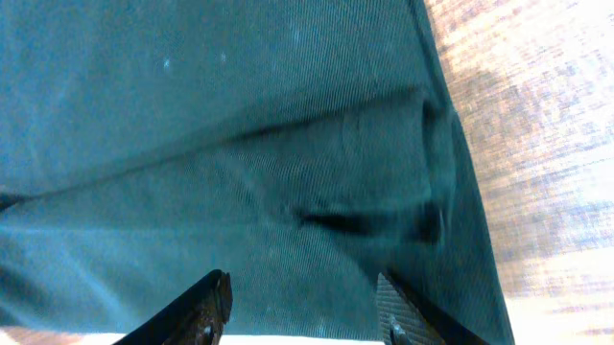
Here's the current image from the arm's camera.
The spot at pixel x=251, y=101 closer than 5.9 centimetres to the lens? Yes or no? No
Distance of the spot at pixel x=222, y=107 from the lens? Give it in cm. The camera is 12.2 centimetres from the spot at pixel x=222, y=107.
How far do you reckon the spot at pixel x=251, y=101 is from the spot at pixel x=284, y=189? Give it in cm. Roughly 3.5 centimetres.
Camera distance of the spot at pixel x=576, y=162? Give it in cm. Its depth is about 8.2 centimetres.
